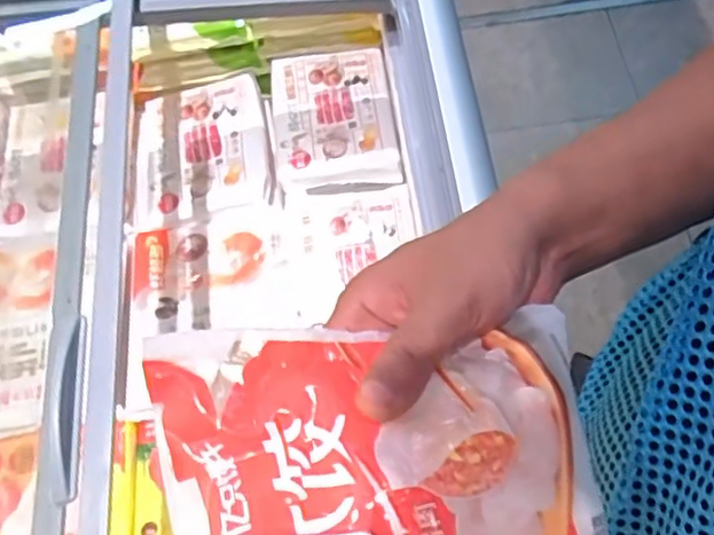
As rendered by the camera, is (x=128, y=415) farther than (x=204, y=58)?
No

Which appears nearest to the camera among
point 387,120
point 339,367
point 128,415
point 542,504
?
point 542,504

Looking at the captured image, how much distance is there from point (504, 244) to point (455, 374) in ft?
0.204

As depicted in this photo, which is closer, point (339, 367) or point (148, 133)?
point (339, 367)

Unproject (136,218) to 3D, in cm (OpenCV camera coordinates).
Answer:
(-31.6, -7.5, 105.7)

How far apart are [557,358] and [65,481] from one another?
0.434m

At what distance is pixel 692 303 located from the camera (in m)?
0.275

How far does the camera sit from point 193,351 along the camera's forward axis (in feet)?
0.992

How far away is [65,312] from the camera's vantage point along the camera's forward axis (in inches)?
24.78

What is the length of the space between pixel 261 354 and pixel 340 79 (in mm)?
821

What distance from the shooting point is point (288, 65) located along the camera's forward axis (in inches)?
42.87

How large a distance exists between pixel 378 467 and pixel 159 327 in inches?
28.68

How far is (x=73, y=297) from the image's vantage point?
0.641m

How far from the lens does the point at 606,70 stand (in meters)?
1.718

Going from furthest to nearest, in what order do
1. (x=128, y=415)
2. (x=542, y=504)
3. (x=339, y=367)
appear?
1. (x=128, y=415)
2. (x=339, y=367)
3. (x=542, y=504)

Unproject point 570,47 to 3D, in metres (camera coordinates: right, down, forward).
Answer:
(0.556, -0.574, 1.736)

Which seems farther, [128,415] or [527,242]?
[128,415]

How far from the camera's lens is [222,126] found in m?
1.075

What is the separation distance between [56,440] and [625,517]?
445mm

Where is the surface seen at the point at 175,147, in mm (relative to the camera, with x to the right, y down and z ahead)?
(-270, -185, 1081)

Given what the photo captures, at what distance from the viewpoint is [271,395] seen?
29.5cm

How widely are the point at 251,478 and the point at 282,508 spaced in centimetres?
1.8

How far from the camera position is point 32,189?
1029mm
